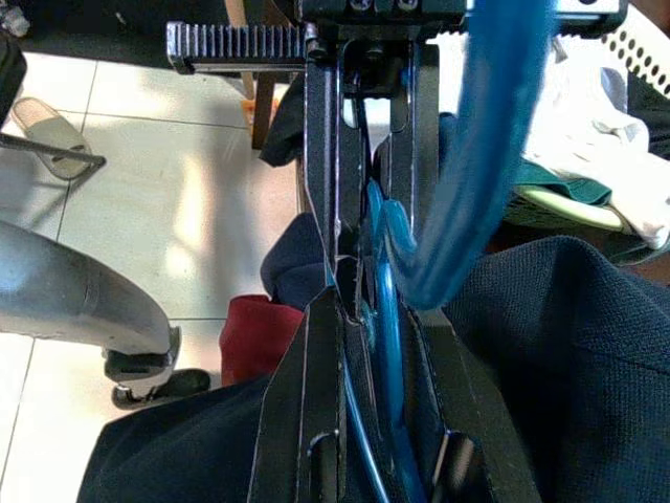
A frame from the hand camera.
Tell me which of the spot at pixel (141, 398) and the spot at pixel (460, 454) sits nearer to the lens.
The spot at pixel (460, 454).

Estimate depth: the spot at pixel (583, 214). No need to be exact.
~28 cm.

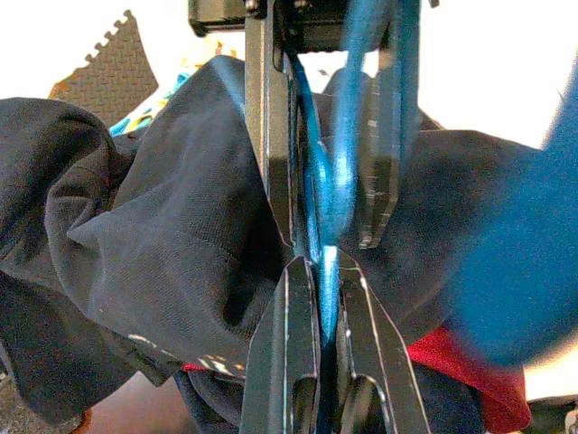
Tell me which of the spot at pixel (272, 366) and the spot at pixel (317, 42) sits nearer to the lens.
The spot at pixel (272, 366).

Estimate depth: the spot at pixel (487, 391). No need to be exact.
~23 cm.

